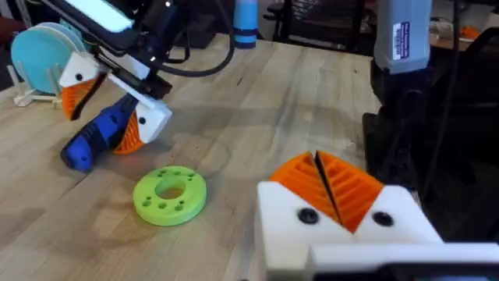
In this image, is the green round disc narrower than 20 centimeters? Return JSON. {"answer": true}
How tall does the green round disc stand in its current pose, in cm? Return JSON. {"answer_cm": 2.0}
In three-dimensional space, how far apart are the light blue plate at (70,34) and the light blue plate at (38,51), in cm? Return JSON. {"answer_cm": 6.2}
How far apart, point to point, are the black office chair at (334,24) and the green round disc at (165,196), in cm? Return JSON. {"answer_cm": 187.2}
